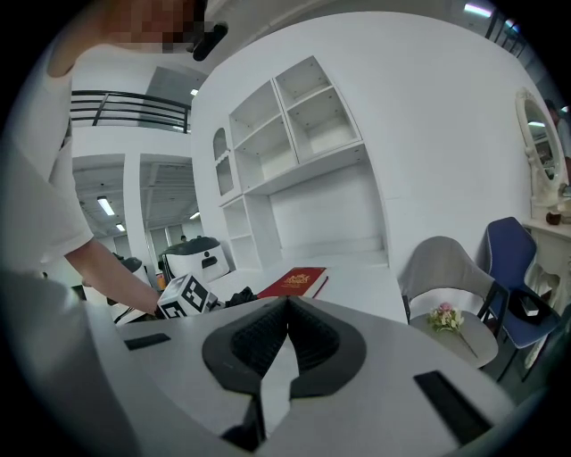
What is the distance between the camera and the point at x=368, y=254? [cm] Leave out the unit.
63.6

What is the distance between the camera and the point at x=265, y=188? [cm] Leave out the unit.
82.7

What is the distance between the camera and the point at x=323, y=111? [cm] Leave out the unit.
59.4

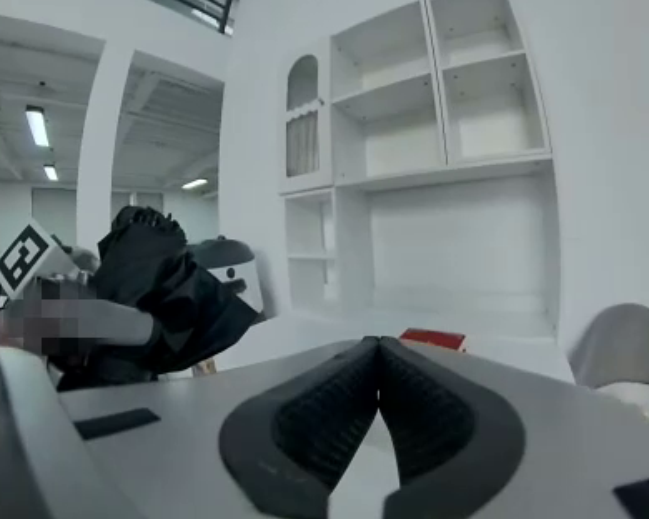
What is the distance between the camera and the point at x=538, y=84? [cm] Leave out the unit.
40.7

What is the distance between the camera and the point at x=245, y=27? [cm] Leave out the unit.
162.3

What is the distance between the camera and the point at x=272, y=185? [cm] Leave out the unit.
147.6

